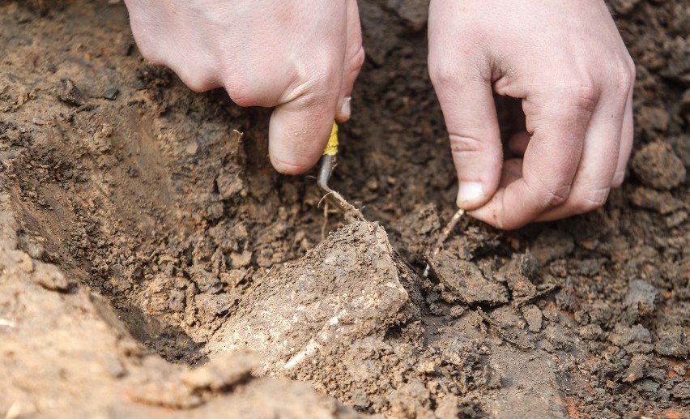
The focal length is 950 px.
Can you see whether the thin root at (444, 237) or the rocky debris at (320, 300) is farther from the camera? thin root
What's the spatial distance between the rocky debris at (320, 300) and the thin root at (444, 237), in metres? 0.074
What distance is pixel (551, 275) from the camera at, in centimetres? 38.4
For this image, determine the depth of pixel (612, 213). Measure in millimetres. 412
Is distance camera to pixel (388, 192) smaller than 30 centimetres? no
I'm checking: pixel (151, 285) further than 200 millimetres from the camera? yes
